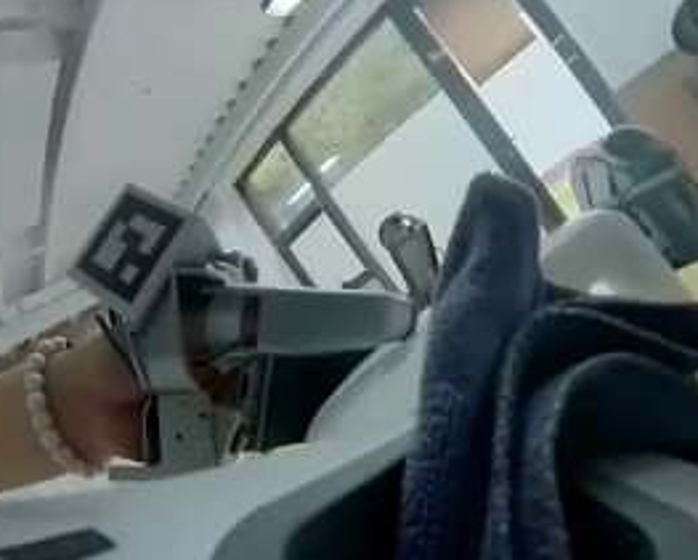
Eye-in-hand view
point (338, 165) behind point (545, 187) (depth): 1.06 m
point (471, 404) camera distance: 0.07 m
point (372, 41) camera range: 2.90 m
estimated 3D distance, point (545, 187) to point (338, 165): 1.89 m
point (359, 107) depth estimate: 3.24 m
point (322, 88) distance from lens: 3.38 m
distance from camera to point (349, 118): 3.35 m
